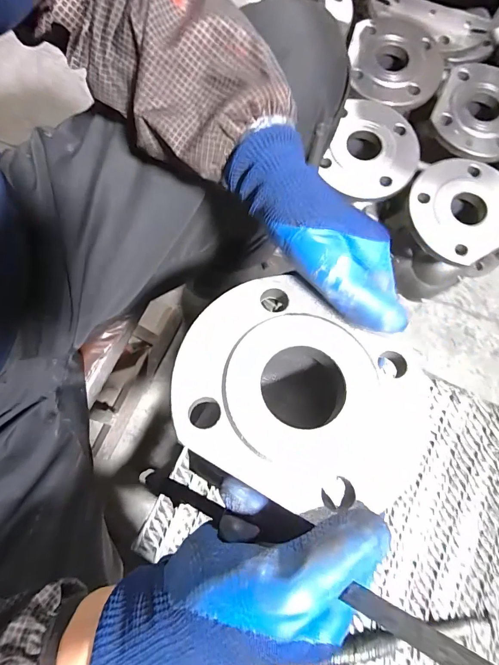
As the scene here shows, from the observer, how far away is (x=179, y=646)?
6.19 inches

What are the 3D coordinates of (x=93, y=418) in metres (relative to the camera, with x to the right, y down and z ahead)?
(-0.283, 0.157, 0.622)

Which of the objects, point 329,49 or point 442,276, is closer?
point 329,49

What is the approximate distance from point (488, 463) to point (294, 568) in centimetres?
46.1

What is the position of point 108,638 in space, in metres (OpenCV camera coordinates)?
(-0.070, 0.153, 0.171)

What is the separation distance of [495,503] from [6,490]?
58.7cm

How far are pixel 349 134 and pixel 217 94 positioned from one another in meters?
0.358

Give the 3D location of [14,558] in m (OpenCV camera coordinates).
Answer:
(-0.188, 0.181, 0.274)

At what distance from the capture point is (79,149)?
0.305 meters

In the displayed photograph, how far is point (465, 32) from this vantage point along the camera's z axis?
0.554 meters

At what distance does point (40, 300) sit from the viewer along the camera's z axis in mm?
307

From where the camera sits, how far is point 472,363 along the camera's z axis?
0.711 m

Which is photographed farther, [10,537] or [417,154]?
[417,154]

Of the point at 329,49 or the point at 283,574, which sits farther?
the point at 329,49

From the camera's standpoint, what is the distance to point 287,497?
18.9 cm

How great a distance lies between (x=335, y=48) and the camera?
275 millimetres

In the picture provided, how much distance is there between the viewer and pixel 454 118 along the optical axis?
19.69 inches

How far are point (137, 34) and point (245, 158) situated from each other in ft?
0.333

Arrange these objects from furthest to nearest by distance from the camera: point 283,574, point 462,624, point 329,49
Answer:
point 462,624, point 329,49, point 283,574

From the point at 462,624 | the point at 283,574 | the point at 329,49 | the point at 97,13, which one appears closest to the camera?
the point at 283,574

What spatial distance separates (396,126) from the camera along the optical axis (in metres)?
0.502

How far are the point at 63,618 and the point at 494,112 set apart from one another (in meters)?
0.763

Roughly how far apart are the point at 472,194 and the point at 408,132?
129 mm
